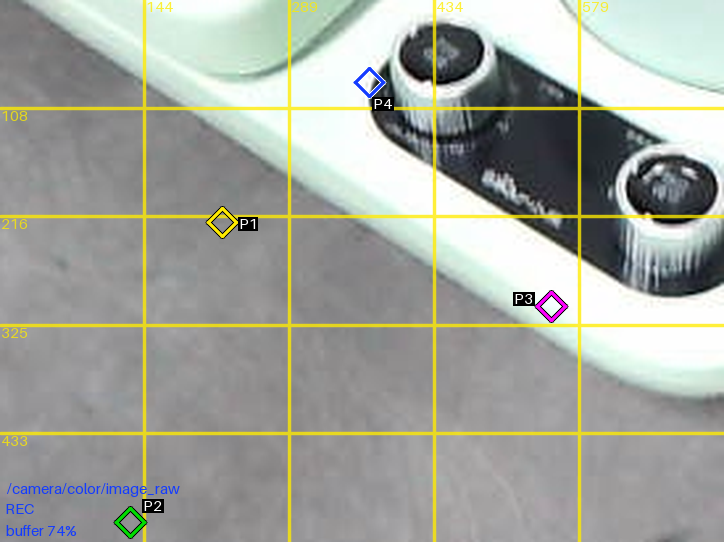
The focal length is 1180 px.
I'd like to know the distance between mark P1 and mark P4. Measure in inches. 3.3
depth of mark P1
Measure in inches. 17.2
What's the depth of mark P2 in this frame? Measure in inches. 15.1
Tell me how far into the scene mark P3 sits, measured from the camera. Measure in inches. 13.4
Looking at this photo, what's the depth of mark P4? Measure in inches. 15.3
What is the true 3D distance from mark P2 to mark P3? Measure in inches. 5.8
